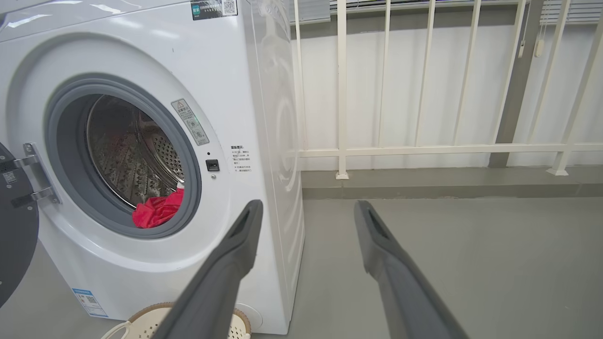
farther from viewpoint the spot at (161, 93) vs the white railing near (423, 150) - the white railing near (423, 150)
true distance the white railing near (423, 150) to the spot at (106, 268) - 1443 millimeters
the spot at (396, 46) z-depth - 1186 millimeters
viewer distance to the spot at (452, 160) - 1410 millimeters
